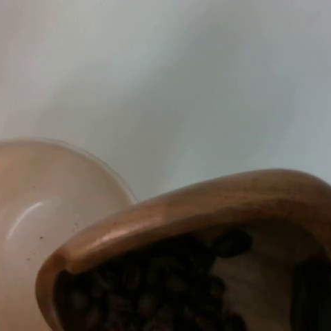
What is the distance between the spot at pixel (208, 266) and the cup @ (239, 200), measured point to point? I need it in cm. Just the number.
3.6
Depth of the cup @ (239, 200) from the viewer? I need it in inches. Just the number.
3.8
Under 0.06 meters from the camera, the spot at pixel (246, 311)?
No
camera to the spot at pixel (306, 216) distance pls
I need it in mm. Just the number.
99
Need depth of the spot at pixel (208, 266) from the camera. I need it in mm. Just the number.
125
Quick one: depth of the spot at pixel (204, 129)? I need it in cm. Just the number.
38.3
